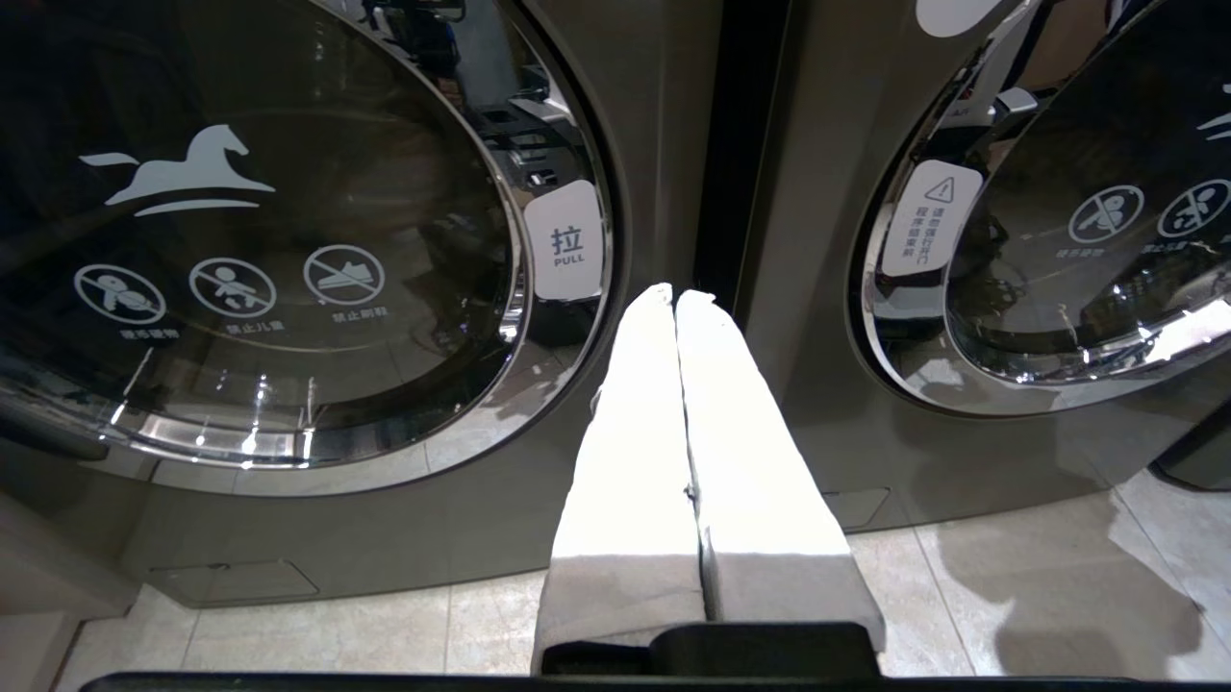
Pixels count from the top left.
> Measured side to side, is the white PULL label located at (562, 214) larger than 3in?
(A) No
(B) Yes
A
